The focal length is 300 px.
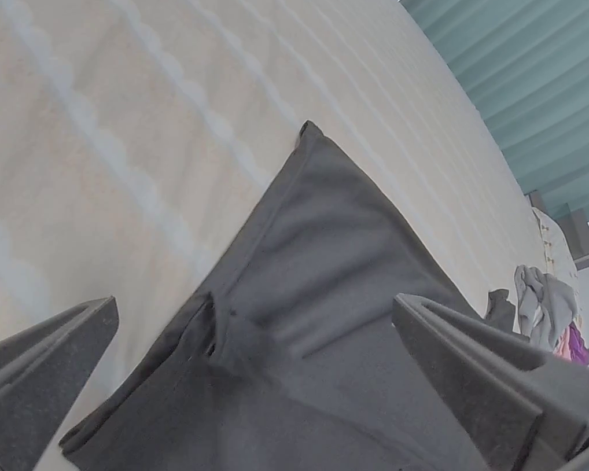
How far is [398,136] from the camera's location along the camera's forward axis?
0.403m

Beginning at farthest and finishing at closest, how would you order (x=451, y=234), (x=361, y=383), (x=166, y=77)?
(x=451, y=234)
(x=361, y=383)
(x=166, y=77)

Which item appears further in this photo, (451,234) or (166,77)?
(451,234)

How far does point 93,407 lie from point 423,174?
1.447ft

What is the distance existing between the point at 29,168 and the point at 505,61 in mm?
1738

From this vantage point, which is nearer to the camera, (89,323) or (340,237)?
(89,323)

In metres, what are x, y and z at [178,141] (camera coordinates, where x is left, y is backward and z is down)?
(0.074, -0.177, -0.058)

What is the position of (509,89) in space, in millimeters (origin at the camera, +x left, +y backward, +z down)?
(-1105, -1229, -648)

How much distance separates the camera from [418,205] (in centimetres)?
37.5

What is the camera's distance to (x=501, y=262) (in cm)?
58.5

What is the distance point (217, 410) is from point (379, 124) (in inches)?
13.95

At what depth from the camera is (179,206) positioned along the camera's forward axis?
0.169m

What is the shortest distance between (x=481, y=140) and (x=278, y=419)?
3.381 feet

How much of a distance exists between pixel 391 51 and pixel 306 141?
460 millimetres

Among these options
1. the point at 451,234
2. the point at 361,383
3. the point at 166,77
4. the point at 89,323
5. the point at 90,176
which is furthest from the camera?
the point at 451,234

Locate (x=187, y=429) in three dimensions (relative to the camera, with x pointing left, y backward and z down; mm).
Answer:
(50, -139, 101)

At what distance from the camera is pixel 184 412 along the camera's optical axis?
0.141 meters

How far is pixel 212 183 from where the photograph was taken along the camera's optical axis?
0.617 feet

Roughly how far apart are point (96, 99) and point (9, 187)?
73 millimetres

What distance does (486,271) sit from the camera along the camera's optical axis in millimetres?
502

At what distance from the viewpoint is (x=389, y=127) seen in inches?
15.35

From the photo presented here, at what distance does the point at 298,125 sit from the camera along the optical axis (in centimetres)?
26.2

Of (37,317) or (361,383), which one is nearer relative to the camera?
(37,317)
